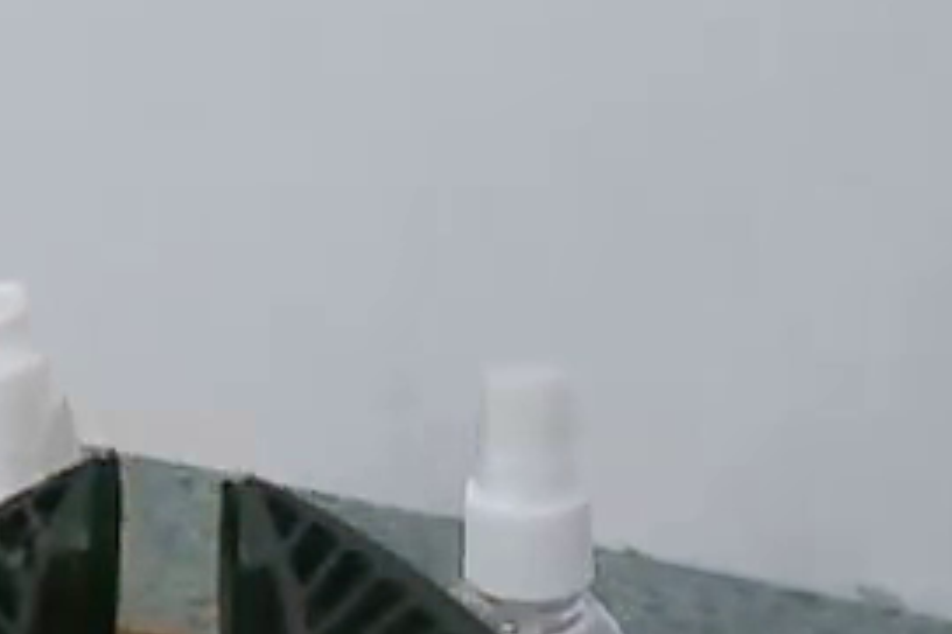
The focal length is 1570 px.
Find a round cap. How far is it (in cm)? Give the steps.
Position in the image: (530, 551)
Edges: (528, 366), (528, 600)
Size in pixels = 600 - 366 = 234 px
True size ~ 4.4 cm
Distance = focal length * true size / size in pixels = 1570 * 4.4 / 234 = 29.5 cm
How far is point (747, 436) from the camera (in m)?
0.471
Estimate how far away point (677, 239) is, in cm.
45.9
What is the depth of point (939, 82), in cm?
41.9
